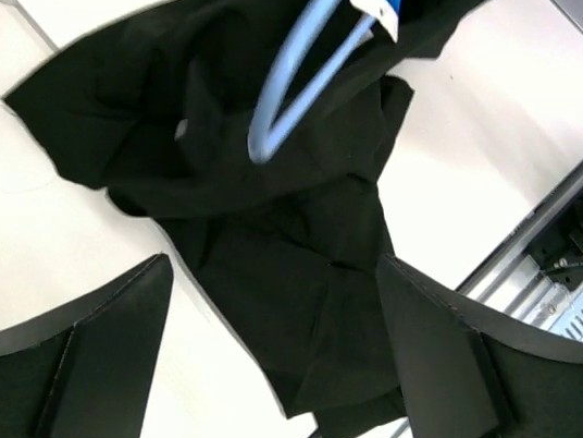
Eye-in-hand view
Is it the case that the surface at (460, 234) is closer to the camera than the surface at (57, 82)?
[A] No [B] Yes

A

Depth reading at the surface at (380, 368)?
[A] 0.084 metres [B] 0.382 metres [C] 0.179 metres

B

Give the depth of the surface at (159, 296) relative to the camera.
[A] 0.133 metres [B] 0.283 metres

A

Say the depth of the surface at (483, 183).
[A] 1.246 metres [B] 0.505 metres [C] 1.957 metres [D] 0.793 metres

B

Which is at a greater distance from the camera, the surface at (547, 117) or the surface at (372, 312)?
[A] the surface at (372, 312) [B] the surface at (547, 117)

B

